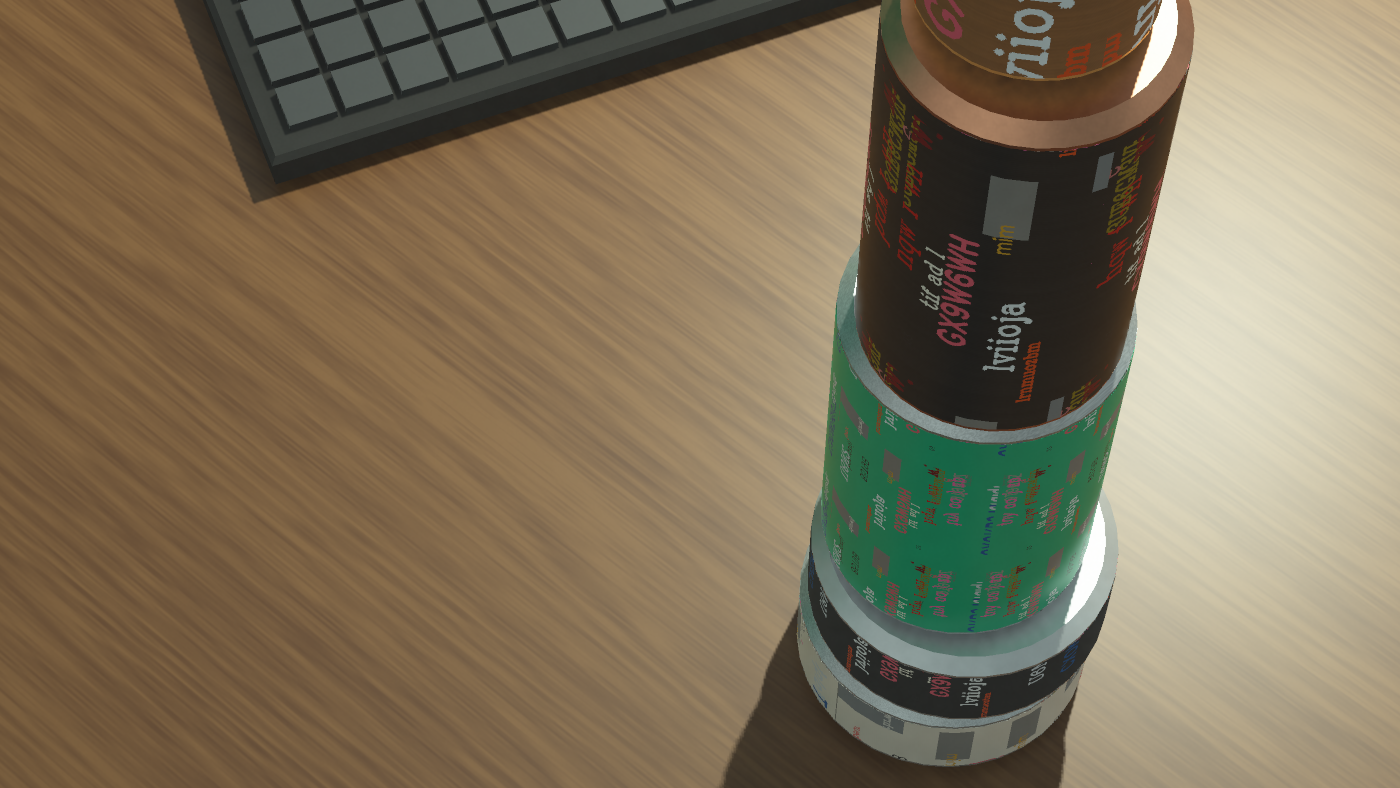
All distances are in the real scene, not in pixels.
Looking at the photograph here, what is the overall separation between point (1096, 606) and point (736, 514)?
0.443ft

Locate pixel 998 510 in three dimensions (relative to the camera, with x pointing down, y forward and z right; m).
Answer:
(0.029, 0.748, 0.074)

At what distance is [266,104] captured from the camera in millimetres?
972

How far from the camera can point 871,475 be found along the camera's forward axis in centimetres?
75.7

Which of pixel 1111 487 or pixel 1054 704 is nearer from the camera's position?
pixel 1054 704

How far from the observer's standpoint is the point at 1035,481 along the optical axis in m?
0.740

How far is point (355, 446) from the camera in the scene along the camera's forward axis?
922mm

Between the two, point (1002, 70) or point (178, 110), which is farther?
point (178, 110)

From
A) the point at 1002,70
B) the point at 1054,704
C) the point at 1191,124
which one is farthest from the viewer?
the point at 1191,124

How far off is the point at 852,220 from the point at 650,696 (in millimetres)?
180

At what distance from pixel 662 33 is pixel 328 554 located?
0.695 ft

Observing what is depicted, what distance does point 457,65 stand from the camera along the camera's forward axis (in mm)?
977

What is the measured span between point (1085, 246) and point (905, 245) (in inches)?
1.62

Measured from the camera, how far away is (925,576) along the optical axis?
0.782 m

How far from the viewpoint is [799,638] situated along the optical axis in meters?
0.874

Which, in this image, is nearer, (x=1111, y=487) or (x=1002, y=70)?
(x=1002, y=70)

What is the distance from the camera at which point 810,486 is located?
91.5cm

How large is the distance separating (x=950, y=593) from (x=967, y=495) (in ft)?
0.173

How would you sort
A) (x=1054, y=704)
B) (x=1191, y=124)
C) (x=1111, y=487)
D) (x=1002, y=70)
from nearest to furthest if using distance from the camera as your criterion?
(x=1002, y=70), (x=1054, y=704), (x=1111, y=487), (x=1191, y=124)

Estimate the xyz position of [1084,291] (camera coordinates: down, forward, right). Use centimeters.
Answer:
(-2.3, 66.6, 8.5)

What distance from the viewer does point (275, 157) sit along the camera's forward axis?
0.962 m

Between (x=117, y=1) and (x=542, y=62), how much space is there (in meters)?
0.150

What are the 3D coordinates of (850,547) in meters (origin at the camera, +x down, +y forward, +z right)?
(0.041, 0.798, 0.040)
